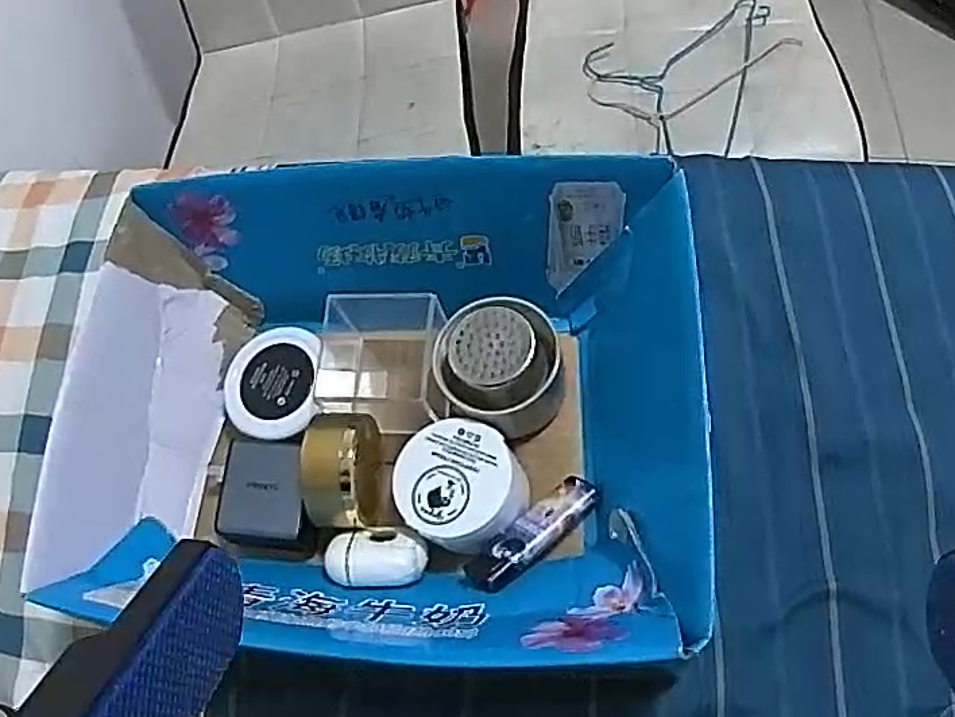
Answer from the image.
> For someone behind the camera facing the same way, is the black-topped white jar on their right-hand side?
No
> If the robot collected items in top-down order as shown in the photo, which of the grey power bank or the steel strainer cup would be collected earlier?
The steel strainer cup
> Would pushing the grey power bank to the right, as seen from the camera, move it toward the dark lighter?
Yes
> Consider two statements: the grey power bank is to the right of the dark lighter, and the grey power bank is to the left of the dark lighter. Which statement fails, the second claim or the first claim?
The first claim
> Suppose the black-topped white jar slid a tiny bit left within the picture. Would its on-screen distance from the steel strainer cup grow?
Yes
